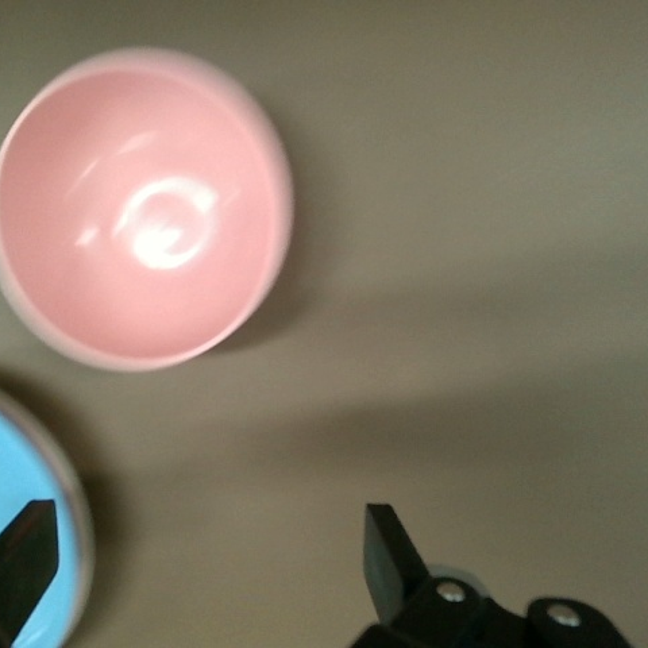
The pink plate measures 6.2 in across.
